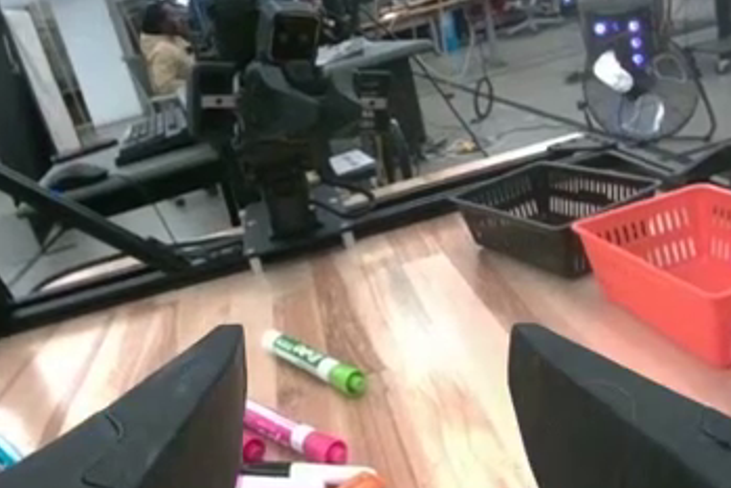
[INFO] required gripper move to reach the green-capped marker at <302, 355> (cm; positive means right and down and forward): [-1.8, +21.4, +35.3]
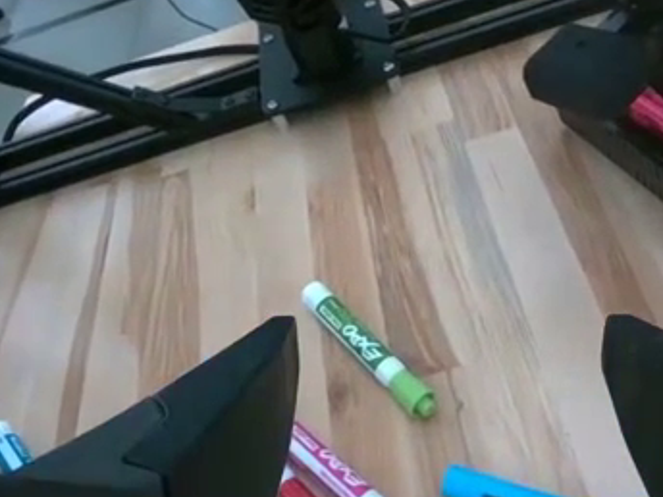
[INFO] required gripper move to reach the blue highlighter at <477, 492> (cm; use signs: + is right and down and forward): [+3.2, +18.0, +15.2]
